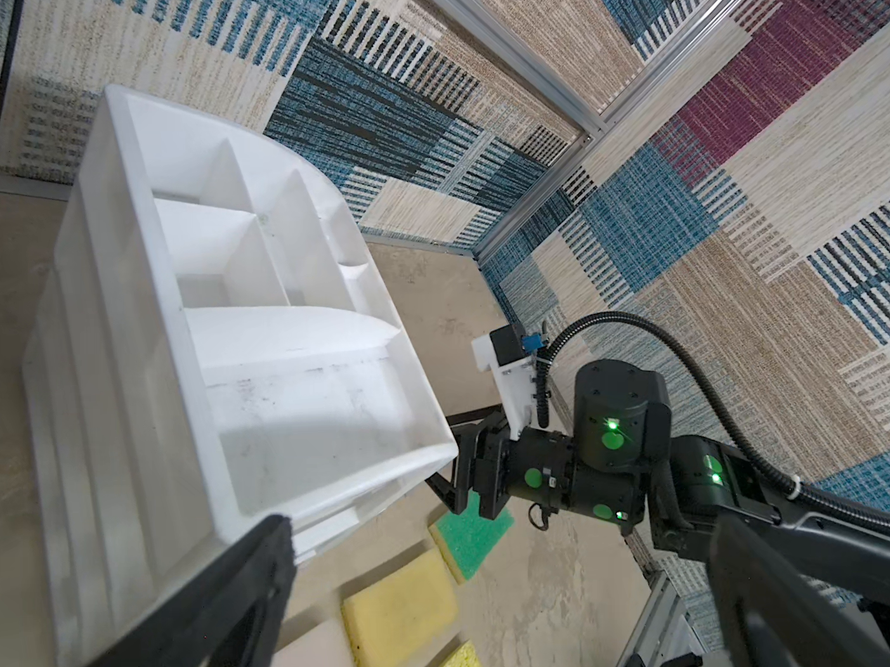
**Question:** Guess how far the sponge near (401, 611) is from the lens.
**Answer:** 41.9cm

**Question:** The length of the sponge near (401, 611) is what?
**Answer:** 11.5cm

